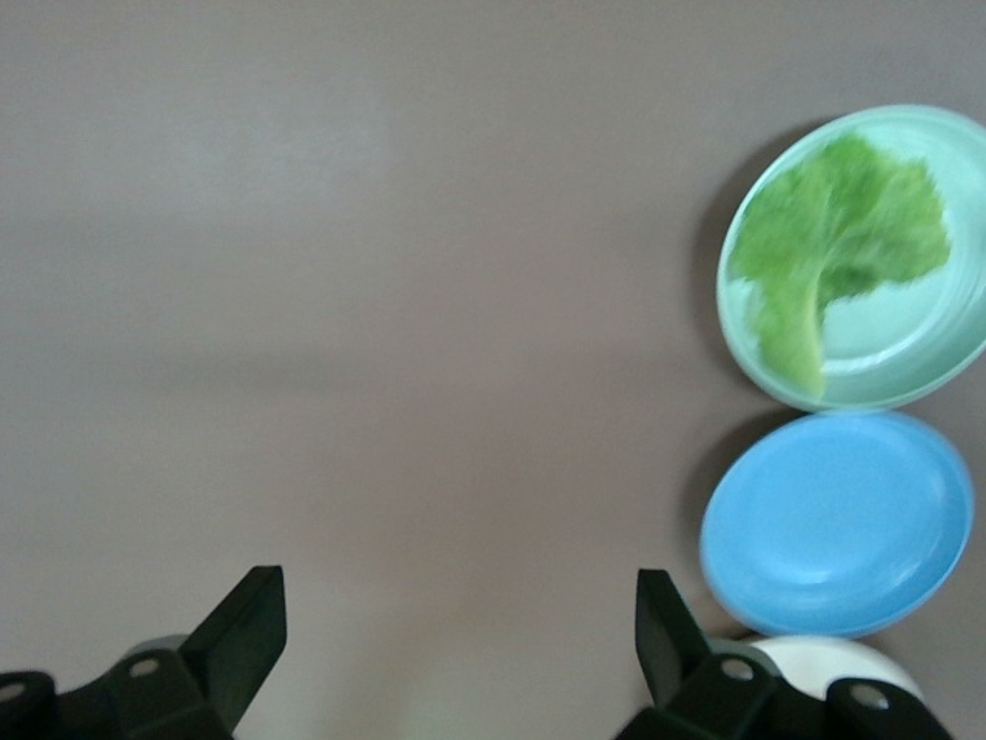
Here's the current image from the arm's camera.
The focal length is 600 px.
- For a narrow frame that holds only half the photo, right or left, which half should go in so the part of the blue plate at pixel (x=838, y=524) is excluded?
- Left
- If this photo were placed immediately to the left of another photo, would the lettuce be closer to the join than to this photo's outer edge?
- Yes
